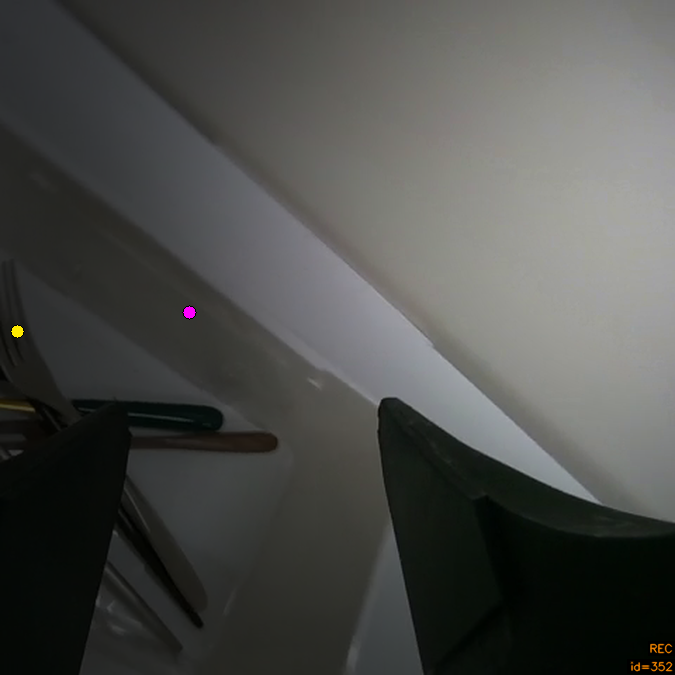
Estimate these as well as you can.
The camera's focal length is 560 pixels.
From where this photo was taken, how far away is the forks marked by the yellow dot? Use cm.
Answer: approximately 25.4 centimeters
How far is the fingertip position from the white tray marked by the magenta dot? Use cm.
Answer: approximately 11.6 centimeters
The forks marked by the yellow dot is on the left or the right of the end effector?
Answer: left
